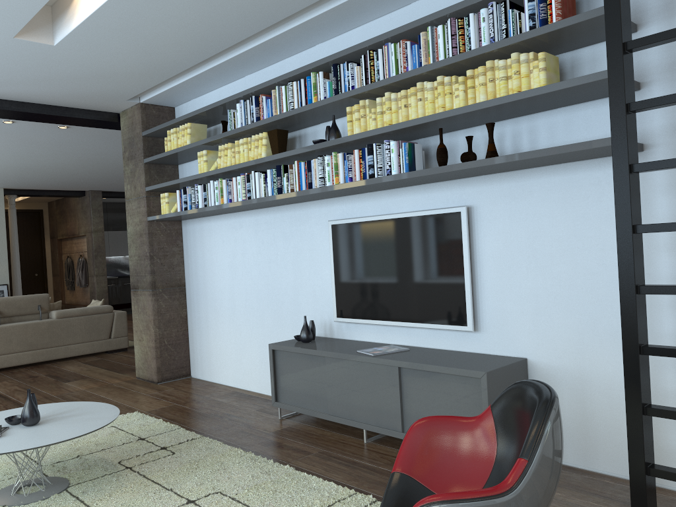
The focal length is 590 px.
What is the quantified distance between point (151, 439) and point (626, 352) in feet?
10.6

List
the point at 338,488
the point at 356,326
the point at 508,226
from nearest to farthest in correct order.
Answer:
the point at 338,488, the point at 508,226, the point at 356,326

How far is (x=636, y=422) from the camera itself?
2.60 metres

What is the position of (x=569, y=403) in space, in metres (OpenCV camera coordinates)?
(1.33, 0.86, 3.37)

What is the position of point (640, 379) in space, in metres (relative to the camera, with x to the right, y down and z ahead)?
(1.33, 0.55, 2.58)

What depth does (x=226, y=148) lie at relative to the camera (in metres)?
5.19

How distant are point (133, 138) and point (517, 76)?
4.51 meters

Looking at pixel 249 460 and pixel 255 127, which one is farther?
pixel 255 127

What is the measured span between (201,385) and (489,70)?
4.30 m

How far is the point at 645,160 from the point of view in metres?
3.01

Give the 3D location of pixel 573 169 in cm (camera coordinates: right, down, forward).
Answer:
(132, -47, 329)

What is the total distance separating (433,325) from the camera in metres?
3.97

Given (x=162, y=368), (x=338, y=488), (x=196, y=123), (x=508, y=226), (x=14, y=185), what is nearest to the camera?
(x=338, y=488)

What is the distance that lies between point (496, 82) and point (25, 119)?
5.14 metres

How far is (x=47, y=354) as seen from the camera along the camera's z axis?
7886 mm

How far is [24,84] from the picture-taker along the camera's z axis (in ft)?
17.5

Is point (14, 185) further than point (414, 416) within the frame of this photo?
Yes

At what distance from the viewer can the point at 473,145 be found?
3750 millimetres

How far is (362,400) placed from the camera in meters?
3.97

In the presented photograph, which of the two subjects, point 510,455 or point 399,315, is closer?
point 510,455

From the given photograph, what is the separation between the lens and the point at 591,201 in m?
3.22

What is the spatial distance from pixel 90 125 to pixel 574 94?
17.9 feet

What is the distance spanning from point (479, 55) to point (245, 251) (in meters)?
3.12
